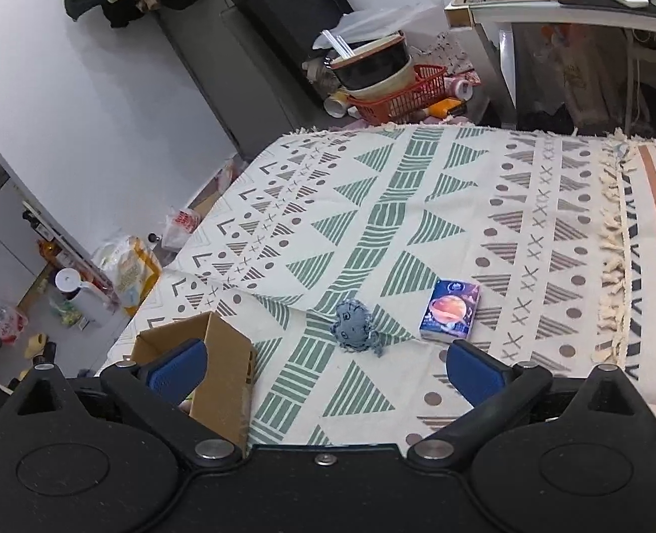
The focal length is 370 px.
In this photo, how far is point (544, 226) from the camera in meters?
0.40

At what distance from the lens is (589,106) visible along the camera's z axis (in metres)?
0.64

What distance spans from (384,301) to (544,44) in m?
0.73

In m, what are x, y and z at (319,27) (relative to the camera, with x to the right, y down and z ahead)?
(-0.020, -0.589, 0.793)

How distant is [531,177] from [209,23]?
135.5cm

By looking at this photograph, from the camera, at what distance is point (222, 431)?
0.36m

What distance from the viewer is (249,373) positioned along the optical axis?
17.40 inches

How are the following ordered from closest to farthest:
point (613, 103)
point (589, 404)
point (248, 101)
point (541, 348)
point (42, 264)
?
point (589, 404), point (541, 348), point (613, 103), point (248, 101), point (42, 264)

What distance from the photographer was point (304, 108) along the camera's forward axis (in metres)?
0.87

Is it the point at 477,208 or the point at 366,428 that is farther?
the point at 477,208

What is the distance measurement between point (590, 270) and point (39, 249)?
103.46 inches

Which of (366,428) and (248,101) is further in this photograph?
(248,101)

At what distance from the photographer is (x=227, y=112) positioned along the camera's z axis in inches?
64.34

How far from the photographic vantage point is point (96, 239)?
131.4cm

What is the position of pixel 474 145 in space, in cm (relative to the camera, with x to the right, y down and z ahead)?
(23.4, -19.1, 54.2)

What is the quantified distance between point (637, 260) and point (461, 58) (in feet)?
2.33

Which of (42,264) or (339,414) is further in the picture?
(42,264)

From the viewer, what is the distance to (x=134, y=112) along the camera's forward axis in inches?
52.63

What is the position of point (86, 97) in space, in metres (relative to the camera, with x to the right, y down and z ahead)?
(-0.959, -0.657, 1.143)

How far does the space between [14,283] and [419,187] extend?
2622mm

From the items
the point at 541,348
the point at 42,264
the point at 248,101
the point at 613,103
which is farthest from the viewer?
the point at 42,264

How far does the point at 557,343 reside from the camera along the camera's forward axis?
319 millimetres

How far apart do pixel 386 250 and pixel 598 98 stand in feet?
2.13
